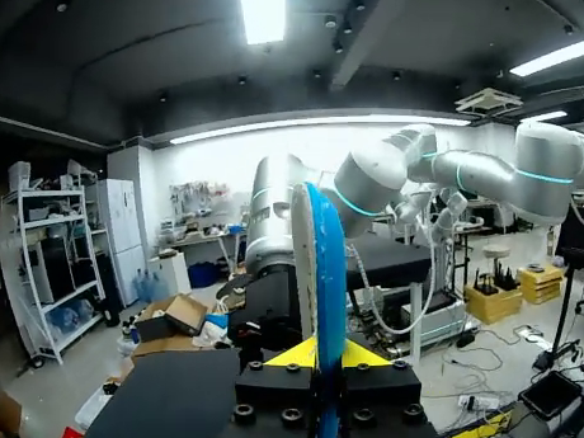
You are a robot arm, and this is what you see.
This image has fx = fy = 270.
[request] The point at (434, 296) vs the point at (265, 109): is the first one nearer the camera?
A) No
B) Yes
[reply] B
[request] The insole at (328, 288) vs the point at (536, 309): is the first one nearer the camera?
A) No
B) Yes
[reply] B
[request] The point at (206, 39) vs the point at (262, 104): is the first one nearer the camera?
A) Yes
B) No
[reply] A
